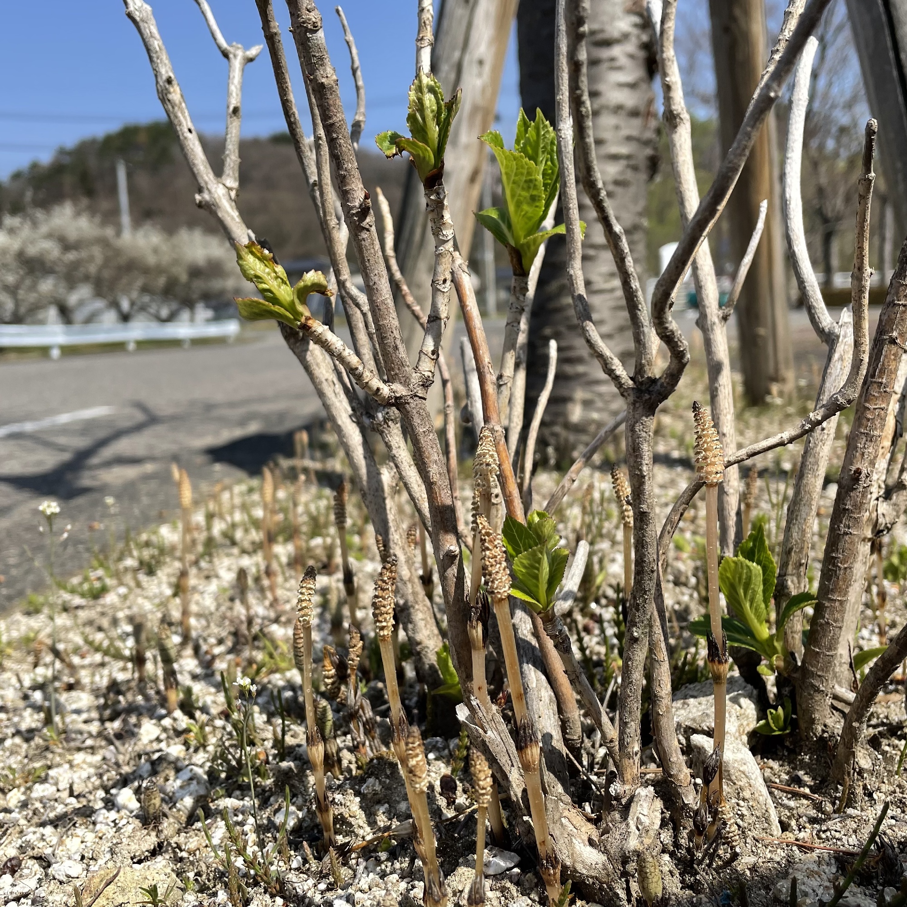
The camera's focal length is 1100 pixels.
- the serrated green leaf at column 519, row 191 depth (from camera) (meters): 0.455
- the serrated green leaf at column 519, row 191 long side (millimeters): 46
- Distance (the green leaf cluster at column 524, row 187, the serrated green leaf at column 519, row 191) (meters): 0.003
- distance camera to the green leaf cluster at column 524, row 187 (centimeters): 45.4
